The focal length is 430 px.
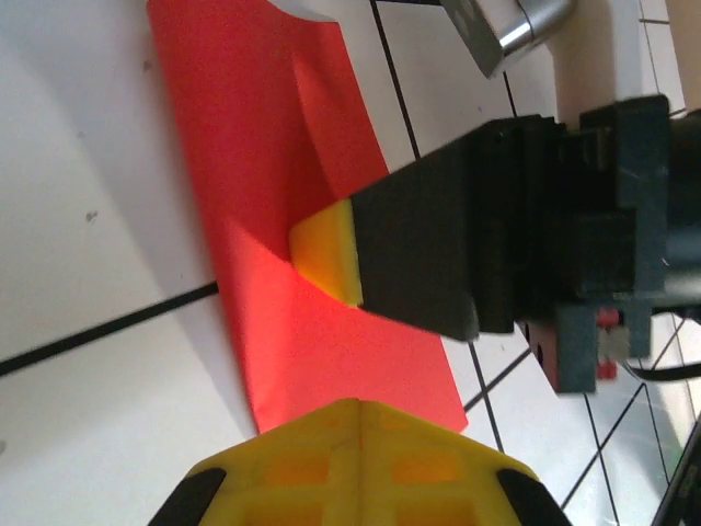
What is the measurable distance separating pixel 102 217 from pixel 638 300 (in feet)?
0.459

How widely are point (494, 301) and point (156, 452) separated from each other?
0.108 metres

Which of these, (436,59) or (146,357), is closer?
(146,357)

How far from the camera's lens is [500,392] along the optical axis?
0.762 feet

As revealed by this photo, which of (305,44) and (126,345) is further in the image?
(305,44)

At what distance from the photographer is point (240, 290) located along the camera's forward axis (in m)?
0.142

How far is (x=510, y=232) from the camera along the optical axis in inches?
4.83

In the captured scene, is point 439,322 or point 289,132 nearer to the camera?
point 439,322

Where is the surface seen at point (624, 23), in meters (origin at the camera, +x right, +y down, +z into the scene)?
(0.069, -0.060, 0.107)

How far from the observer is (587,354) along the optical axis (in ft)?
0.329

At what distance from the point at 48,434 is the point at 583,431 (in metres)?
0.301

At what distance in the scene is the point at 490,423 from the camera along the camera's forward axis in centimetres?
22.5

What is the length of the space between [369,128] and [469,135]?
0.257 ft

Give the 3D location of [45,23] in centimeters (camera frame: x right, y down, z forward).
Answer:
(-8.3, -6.6, 11.8)

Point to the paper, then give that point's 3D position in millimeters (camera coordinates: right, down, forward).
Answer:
(264, 164), at (-30, -36, 155)

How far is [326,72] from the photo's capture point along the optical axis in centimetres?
17.7

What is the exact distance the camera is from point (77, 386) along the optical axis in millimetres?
115

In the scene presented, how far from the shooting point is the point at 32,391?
0.359ft
